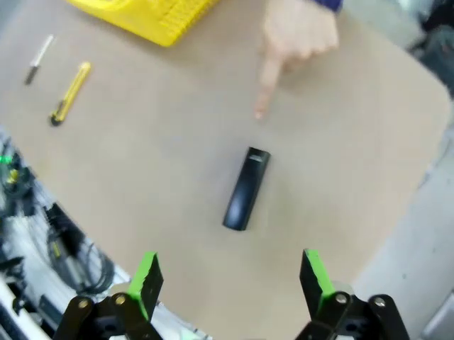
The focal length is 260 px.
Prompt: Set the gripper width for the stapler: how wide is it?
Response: roughly 3 cm

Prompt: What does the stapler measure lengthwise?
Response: Around 11 cm, longest side.

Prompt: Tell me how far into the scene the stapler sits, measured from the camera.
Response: That's 33 cm.

